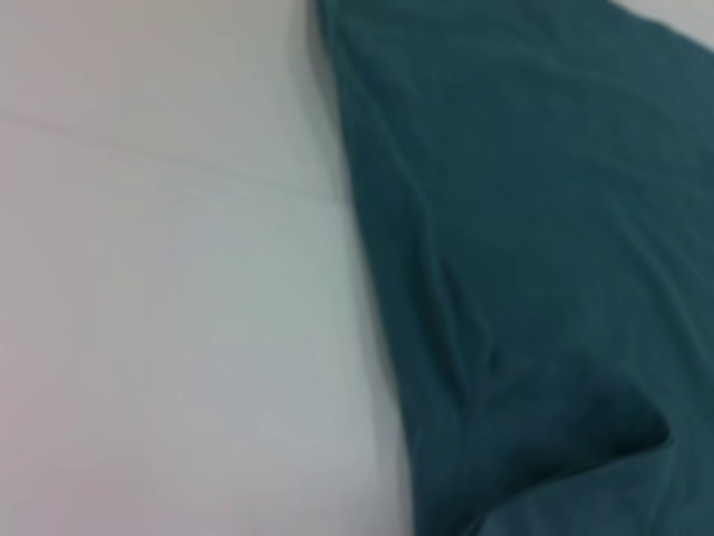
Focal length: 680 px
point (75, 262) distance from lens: 9.2 inches
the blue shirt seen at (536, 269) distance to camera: 12.9 inches
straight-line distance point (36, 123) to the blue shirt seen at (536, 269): 8.9 inches
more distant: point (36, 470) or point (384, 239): point (384, 239)
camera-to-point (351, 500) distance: 8.7 inches
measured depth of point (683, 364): 12.8 inches
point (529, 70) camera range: 17.9 inches
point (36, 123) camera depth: 10.5 inches
